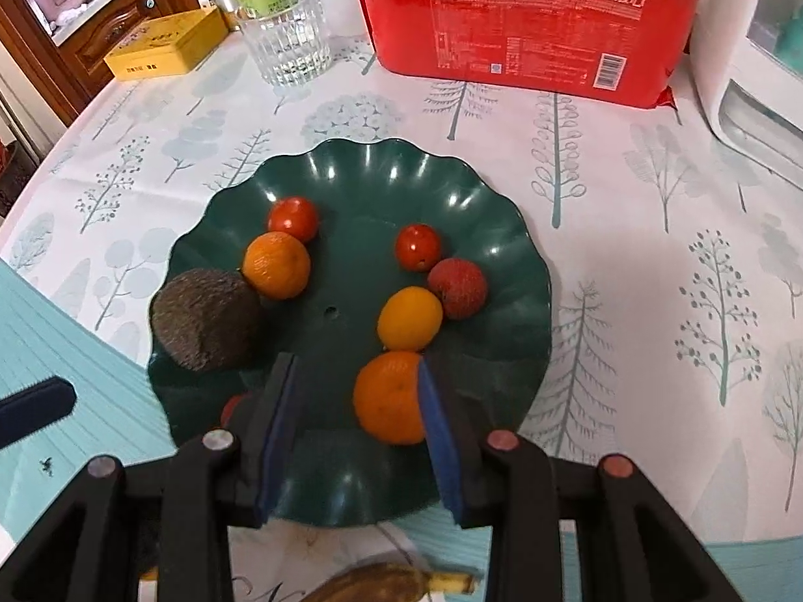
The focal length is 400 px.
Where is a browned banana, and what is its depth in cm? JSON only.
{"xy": [354, 601], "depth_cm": 13.3}
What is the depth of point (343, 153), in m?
0.271
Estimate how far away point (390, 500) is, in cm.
16.5
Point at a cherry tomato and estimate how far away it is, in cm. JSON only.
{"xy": [416, 248], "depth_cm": 22.3}
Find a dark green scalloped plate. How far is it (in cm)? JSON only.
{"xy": [365, 190], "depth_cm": 26.6}
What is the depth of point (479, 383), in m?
0.191
